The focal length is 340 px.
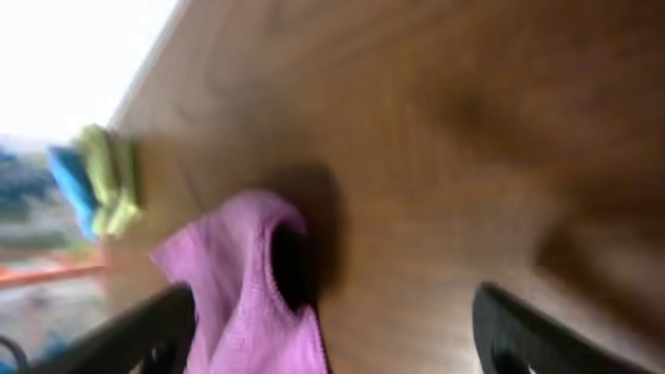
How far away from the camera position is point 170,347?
0.082 m

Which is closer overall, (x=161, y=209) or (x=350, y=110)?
(x=350, y=110)

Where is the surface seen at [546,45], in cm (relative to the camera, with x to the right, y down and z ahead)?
(6.4, -4.1, 9.8)

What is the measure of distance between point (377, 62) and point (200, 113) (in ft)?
0.714

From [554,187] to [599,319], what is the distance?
38 mm

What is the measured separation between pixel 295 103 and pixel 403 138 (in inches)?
3.17

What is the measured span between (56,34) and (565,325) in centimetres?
63.0

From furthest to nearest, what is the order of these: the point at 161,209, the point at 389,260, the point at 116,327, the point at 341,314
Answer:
the point at 161,209 → the point at 341,314 → the point at 389,260 → the point at 116,327

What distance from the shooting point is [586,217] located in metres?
0.092

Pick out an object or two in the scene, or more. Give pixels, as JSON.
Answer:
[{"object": "cloth", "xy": [249, 281]}]

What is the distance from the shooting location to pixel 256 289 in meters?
0.172

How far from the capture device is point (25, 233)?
0.992 m

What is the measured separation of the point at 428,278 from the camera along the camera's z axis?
0.132 metres

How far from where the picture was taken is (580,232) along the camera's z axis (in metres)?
0.094

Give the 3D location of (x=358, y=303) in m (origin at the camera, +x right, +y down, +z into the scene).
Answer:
(0.014, 0.057, 0.162)

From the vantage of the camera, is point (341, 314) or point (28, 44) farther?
point (28, 44)

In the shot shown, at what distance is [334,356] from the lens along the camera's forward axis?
178mm

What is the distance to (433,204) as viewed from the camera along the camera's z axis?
0.424 feet
